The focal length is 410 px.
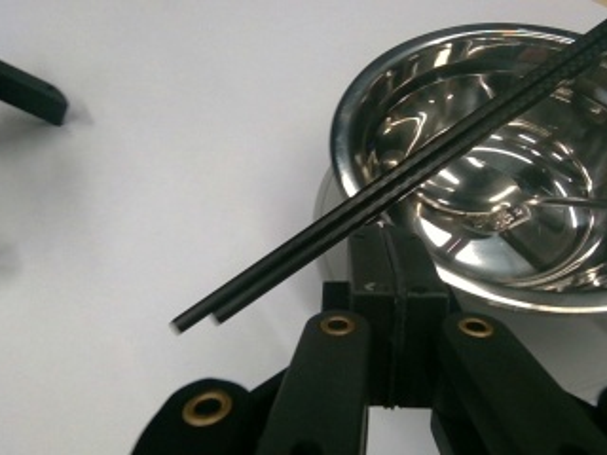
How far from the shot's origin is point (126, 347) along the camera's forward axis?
0.572ft

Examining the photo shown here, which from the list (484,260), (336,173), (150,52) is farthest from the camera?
(150,52)

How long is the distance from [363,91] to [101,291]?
143 millimetres

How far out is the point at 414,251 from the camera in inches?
3.52

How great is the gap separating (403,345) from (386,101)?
0.127m

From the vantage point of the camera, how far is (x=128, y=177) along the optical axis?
0.742ft

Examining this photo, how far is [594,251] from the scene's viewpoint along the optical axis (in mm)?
145

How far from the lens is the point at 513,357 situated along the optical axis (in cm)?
5.9

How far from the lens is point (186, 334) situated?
0.174 m

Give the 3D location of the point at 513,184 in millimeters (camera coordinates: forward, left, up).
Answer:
(177, -94, 19)

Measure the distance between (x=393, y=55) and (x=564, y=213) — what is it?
3.87 inches

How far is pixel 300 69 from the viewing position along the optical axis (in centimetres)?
25.7

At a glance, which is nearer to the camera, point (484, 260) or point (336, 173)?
point (336, 173)

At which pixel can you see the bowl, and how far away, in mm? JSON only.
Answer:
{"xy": [547, 264], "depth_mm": 156}

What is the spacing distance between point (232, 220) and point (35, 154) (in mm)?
131

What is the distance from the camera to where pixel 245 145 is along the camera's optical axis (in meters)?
0.228

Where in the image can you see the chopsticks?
[433, 158]

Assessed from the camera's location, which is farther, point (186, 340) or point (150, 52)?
point (150, 52)

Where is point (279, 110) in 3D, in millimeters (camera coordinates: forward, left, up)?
(239, 13, 67)
